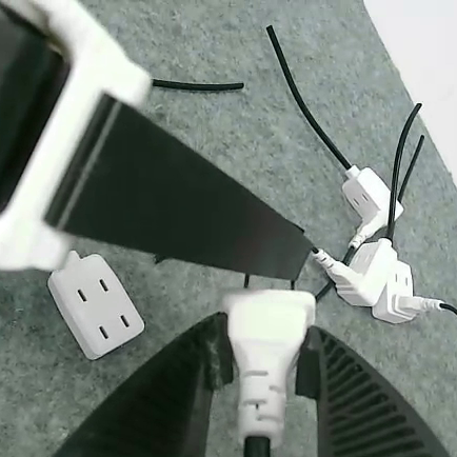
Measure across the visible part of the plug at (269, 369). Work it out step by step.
Physical size ≈ 4.0 cm
Edge pixels: (269, 290), (269, 438)
Size in the image = 438 - 290 = 148 px
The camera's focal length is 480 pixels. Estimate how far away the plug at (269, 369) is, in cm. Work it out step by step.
Distance from the camera = focal length · physical size / size in the image = 480 · 4.0 / 148 = 13.0 cm
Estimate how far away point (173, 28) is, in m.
0.380
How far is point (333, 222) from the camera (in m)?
0.401
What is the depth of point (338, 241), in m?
0.396
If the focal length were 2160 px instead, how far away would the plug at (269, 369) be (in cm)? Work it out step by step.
Distance from the camera = focal length · physical size / size in the image = 2160 · 4.0 / 148 = 58.4 cm
